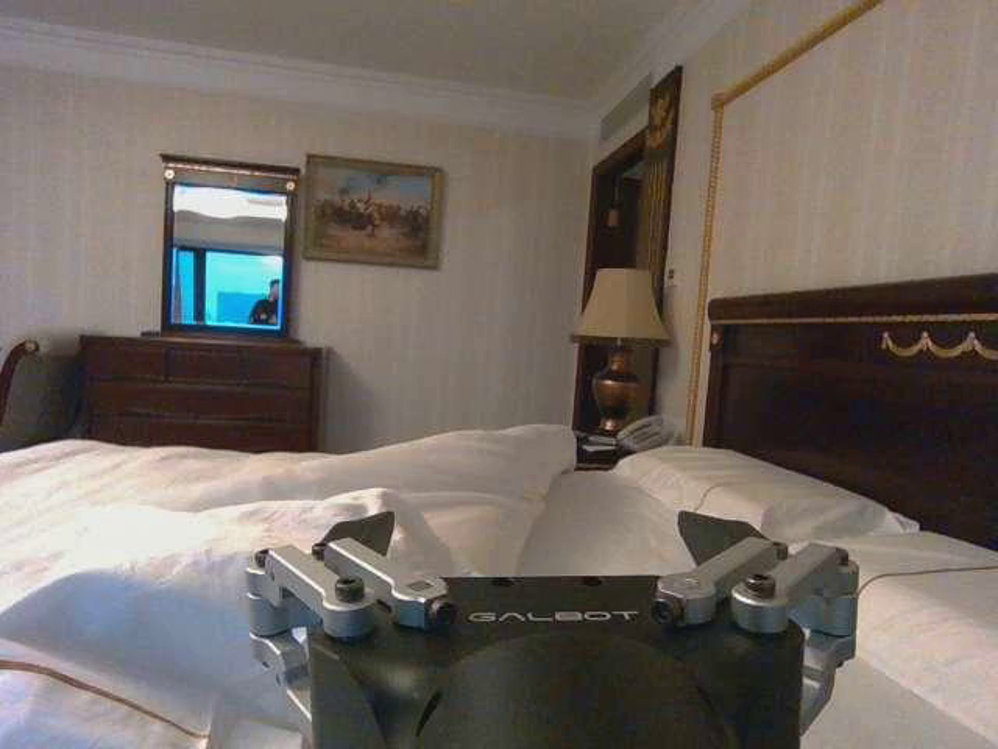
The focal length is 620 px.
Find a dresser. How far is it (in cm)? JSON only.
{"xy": [223, 394], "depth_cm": 309.5}
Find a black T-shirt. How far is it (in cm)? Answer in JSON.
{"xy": [265, 311], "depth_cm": 353.0}
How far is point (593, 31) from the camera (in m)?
2.939
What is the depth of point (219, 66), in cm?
340.8
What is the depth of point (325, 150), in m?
3.547
